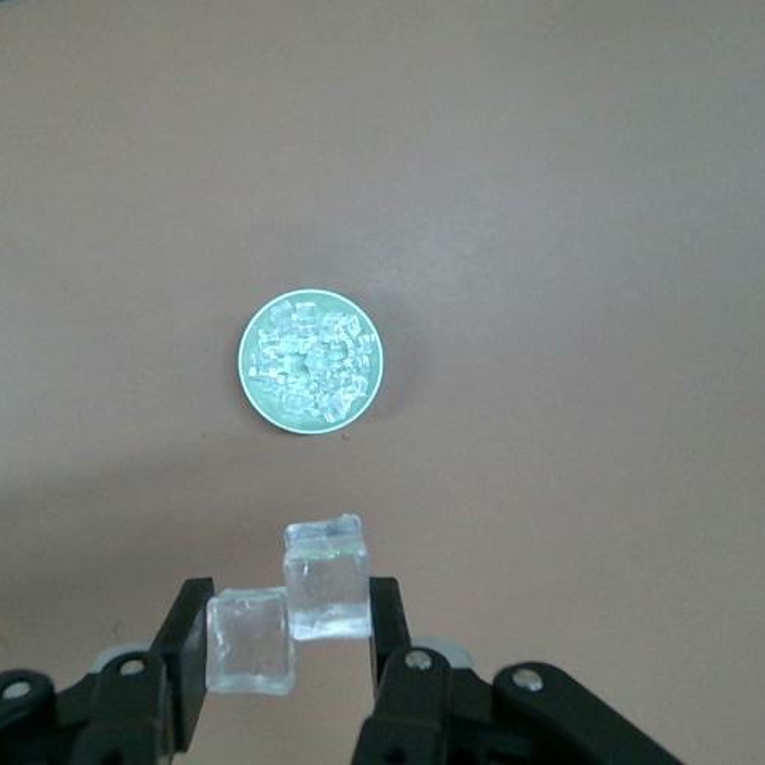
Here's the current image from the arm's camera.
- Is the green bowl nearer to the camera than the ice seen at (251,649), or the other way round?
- the ice
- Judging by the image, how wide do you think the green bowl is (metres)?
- 0.137 metres
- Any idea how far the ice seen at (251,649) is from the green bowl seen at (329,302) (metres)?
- 0.452 metres
